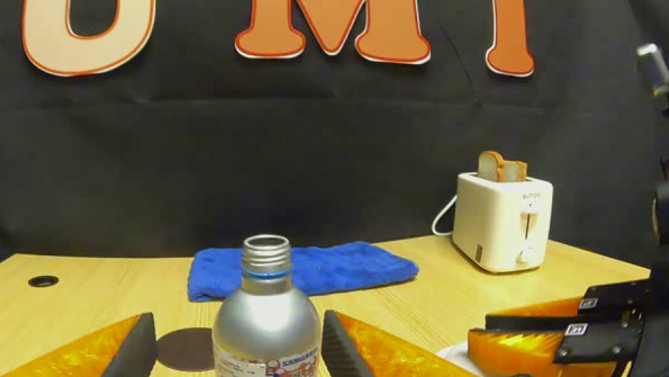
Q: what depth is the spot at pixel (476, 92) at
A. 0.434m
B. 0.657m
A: B
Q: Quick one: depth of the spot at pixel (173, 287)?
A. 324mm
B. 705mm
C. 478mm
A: C
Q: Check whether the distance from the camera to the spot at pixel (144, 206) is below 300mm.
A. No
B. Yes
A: A
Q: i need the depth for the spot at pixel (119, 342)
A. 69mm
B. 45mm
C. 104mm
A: C
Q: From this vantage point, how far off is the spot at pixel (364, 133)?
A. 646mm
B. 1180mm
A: A
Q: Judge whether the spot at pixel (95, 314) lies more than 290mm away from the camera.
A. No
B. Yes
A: B
